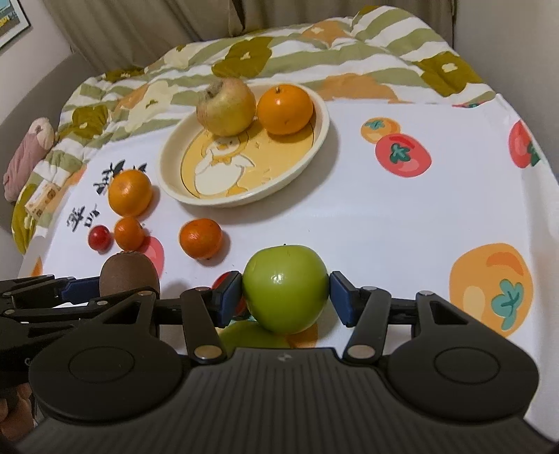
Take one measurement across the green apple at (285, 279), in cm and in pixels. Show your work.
Real size: about 5.0 cm
Edges: (285, 244), (285, 335)
Apparent size = 335 - 244 = 91 px
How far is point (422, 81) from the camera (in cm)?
55.9
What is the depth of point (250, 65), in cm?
78.2
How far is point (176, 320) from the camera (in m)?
0.089
